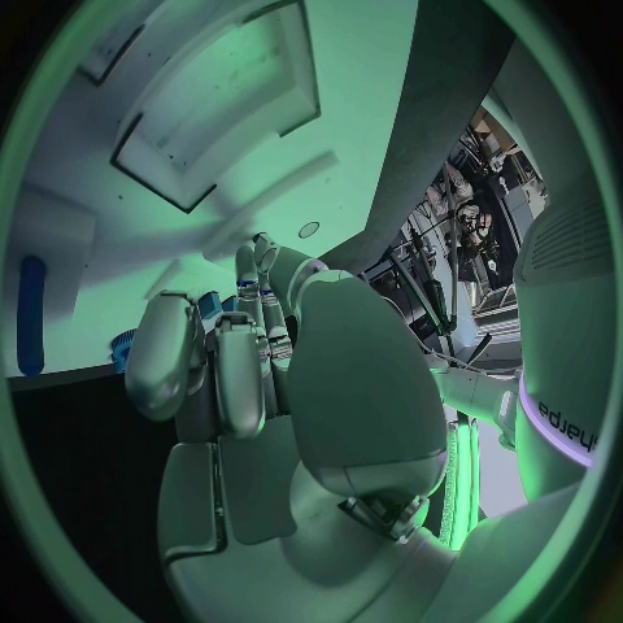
Is it the case that pixel (231, 248) lies farther from the camera than pixel (352, 120)? Answer yes or no.

Yes.

Is it the case that pixel (251, 197) lies farther from the camera than pixel (334, 187)? Answer yes or no.

No.

Is it the case that pixel (427, 153) lies farther from the camera than pixel (156, 282)? Answer yes or no.

Yes.

